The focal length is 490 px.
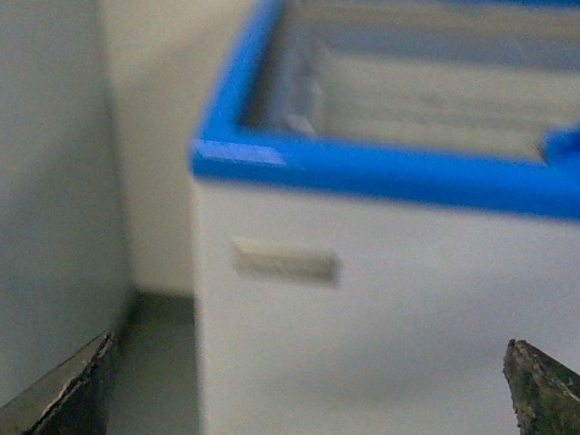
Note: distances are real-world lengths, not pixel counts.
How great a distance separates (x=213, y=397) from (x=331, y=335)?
0.13m

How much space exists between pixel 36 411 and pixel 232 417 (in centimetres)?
39.3

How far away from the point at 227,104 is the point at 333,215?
105mm

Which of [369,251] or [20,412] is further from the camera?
[369,251]

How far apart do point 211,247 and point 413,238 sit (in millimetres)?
137

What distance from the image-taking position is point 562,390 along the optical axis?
0.08m

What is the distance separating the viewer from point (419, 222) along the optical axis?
315 millimetres

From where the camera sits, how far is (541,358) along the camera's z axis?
9.2 centimetres

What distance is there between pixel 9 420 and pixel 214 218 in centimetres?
26.2

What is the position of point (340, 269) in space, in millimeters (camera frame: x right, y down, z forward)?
(35, 36, 340)

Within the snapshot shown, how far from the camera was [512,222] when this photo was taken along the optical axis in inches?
12.15

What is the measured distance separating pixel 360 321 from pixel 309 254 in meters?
0.07

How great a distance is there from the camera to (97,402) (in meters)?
0.09

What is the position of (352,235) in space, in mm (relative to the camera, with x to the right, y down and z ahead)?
(41, 12, 325)

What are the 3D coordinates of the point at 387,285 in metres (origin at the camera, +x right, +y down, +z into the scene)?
(0.068, 0.048, 0.343)

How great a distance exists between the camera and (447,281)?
1.103 ft

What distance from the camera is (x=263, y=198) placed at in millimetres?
317

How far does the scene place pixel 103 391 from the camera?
8.8 cm

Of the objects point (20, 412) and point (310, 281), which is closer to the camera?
point (20, 412)

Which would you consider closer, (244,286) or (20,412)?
(20,412)

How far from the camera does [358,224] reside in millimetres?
320
